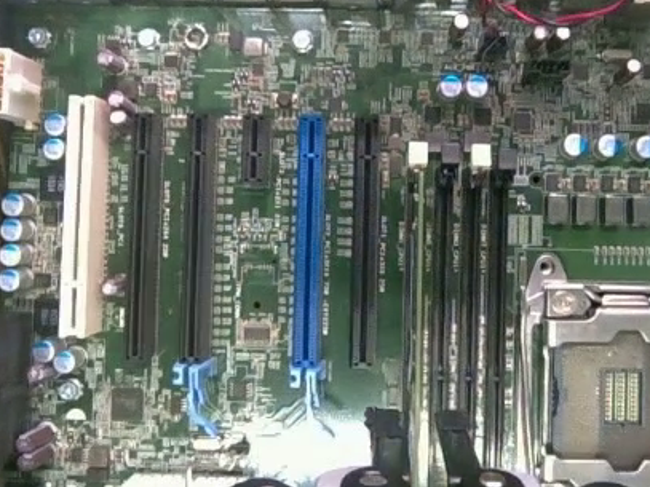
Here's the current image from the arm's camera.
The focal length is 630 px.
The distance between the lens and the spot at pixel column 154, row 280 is 9.5 inches.
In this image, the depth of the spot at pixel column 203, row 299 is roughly 9.4 inches.
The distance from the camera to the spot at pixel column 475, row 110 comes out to 8.9 inches.
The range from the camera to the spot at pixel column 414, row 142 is 8.4 inches.
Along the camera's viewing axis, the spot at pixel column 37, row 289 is 9.7 inches out.
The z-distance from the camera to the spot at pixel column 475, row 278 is 9.0 inches.
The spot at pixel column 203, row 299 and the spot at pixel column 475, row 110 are 4.8 inches apart.
